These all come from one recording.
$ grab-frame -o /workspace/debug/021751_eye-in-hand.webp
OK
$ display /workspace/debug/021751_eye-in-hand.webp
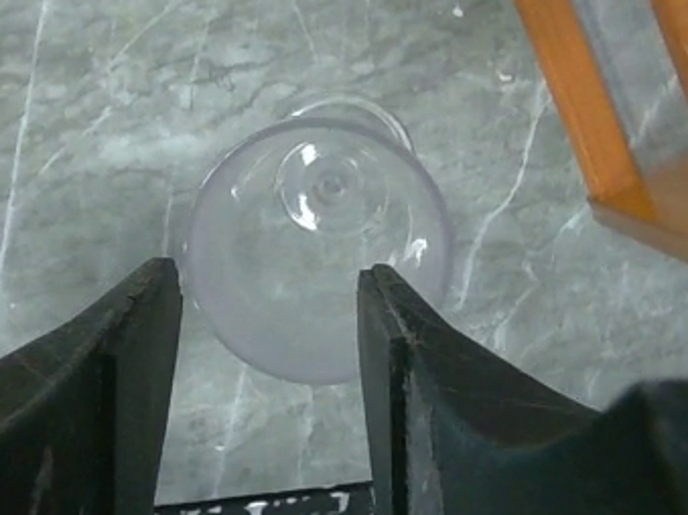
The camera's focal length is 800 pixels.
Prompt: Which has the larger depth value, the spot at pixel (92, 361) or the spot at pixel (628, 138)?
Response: the spot at pixel (628, 138)

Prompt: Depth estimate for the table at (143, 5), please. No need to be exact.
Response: 349 mm

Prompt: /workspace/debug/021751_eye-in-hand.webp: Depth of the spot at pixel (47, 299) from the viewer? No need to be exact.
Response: 375 mm

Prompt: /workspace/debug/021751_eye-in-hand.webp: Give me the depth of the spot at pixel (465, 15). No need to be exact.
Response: 348 mm

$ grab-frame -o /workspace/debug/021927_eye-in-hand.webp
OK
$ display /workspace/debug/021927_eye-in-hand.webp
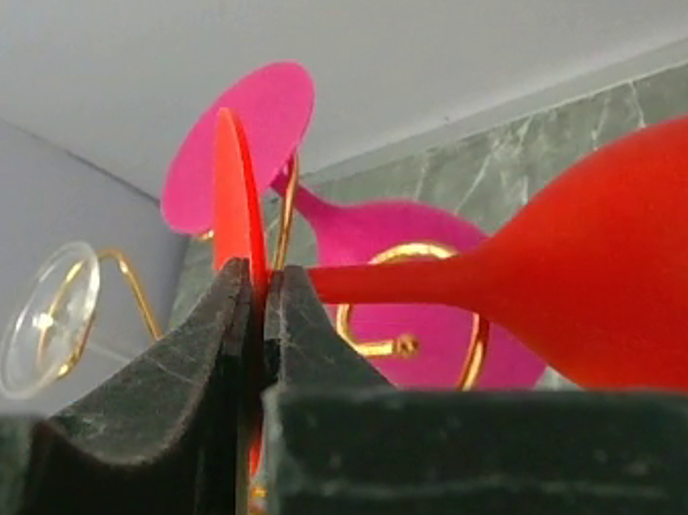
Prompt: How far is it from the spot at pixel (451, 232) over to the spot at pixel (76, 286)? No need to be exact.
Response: 155 mm

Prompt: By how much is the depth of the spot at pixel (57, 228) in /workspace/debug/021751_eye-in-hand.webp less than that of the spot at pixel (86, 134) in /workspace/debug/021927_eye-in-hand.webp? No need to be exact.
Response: 454 mm

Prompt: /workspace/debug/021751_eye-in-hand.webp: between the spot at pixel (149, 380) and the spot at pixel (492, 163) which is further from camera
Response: the spot at pixel (492, 163)

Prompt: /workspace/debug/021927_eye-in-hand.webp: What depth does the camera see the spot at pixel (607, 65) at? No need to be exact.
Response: 629 mm

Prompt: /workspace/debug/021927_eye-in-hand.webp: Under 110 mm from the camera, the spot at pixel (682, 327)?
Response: no

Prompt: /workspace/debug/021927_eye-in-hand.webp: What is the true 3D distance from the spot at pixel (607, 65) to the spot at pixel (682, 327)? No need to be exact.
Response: 511 mm

